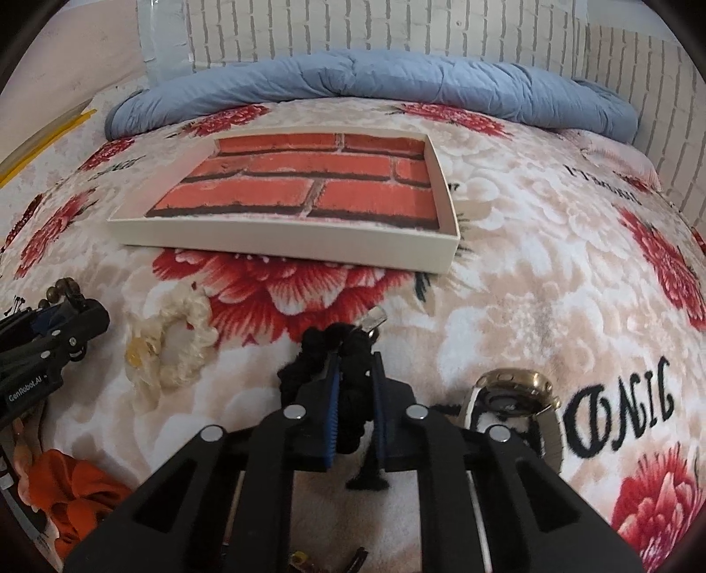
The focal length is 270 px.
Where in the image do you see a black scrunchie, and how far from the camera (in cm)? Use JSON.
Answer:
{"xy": [348, 351], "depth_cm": 11.2}

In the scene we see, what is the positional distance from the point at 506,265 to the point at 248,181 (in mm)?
280

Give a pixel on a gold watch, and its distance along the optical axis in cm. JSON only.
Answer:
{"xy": [512, 396], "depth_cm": 10.9}

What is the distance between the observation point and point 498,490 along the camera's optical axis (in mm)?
45

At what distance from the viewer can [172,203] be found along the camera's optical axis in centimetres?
25.8

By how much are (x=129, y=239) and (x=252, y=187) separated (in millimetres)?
148

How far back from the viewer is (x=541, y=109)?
0.508m

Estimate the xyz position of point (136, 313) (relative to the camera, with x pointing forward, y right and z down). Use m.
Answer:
(0.163, -0.172, 0.019)

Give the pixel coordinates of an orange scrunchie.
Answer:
(75,498)

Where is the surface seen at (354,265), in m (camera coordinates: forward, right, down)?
(0.199, 0.001, -0.018)

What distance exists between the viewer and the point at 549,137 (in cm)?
53.4

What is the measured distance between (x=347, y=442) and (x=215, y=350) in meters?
0.100

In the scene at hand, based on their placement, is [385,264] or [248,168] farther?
[248,168]

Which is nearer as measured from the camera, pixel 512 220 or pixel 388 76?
pixel 512 220

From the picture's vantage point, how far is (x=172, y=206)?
0.253 m

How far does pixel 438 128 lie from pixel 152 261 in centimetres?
47.2

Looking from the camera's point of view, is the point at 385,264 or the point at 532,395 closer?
the point at 532,395

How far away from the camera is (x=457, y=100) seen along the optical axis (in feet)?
1.872

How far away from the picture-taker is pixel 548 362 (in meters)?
0.138

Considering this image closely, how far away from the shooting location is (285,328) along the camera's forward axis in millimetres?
162
